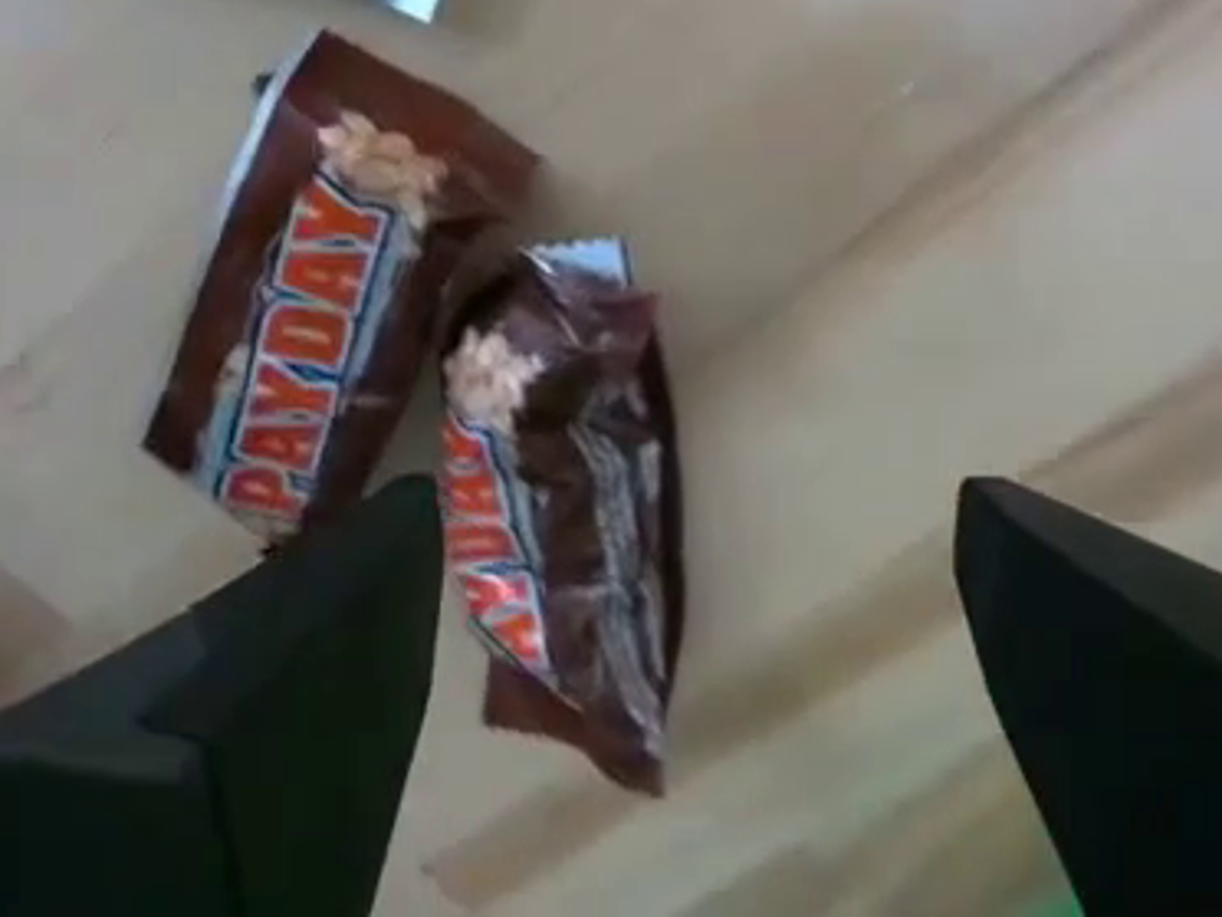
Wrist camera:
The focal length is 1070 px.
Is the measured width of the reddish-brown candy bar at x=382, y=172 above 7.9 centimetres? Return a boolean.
false
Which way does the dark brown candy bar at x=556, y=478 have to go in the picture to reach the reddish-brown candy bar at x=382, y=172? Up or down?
up
